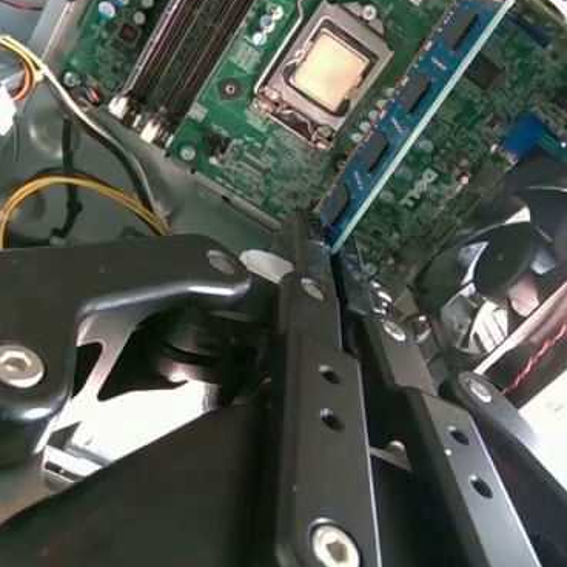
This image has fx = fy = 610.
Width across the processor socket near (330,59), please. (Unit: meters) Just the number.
0.047

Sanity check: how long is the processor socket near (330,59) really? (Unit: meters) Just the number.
0.069

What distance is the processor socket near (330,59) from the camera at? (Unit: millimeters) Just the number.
315

